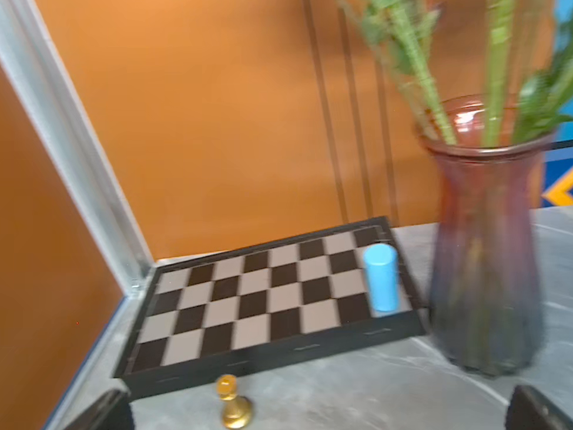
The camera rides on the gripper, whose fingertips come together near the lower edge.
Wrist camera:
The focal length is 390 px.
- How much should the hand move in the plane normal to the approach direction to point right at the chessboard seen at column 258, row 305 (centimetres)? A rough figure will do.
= left: 7 / down: 22
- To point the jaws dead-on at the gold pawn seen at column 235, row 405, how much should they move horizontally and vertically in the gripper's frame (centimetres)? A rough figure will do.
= left: 8 / down: 24
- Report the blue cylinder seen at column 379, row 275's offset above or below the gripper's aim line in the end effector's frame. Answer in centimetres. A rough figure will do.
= down: 15
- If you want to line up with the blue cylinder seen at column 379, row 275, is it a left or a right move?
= right
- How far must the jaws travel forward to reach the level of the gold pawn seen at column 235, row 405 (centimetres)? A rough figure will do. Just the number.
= 17
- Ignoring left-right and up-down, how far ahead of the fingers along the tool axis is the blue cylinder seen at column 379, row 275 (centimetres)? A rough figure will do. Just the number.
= 23
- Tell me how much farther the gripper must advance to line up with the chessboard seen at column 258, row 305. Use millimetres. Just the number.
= 270
